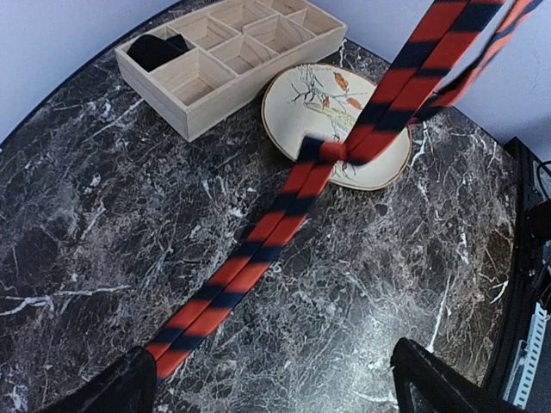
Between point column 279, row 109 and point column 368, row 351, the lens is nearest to point column 368, row 351.
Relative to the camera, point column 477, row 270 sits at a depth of 32.3 centimeters.
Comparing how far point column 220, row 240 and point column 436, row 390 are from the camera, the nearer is point column 436, row 390.
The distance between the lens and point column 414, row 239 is 32.5 centimeters.
